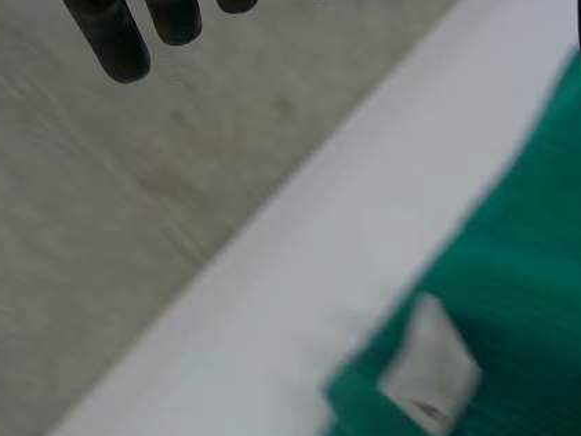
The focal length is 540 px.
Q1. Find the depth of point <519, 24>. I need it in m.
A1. I'd estimate 0.512 meters.

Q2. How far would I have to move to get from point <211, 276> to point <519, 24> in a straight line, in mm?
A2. Roughly 414 millimeters.

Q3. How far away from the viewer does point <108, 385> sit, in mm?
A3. It's 565 millimeters away.

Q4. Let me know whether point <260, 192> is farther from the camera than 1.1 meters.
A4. No

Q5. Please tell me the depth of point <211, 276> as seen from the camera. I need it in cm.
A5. That's 60.5 centimeters.

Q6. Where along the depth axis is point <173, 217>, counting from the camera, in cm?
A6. That's 64.3 centimeters.

